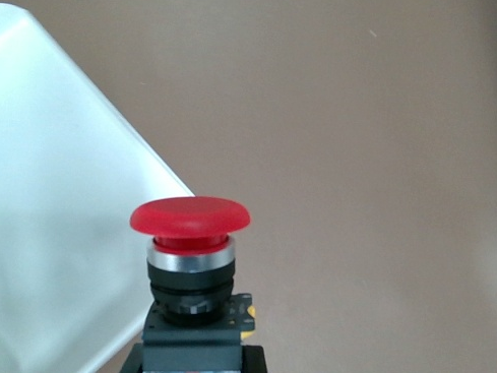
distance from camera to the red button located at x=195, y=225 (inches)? 4.6 inches
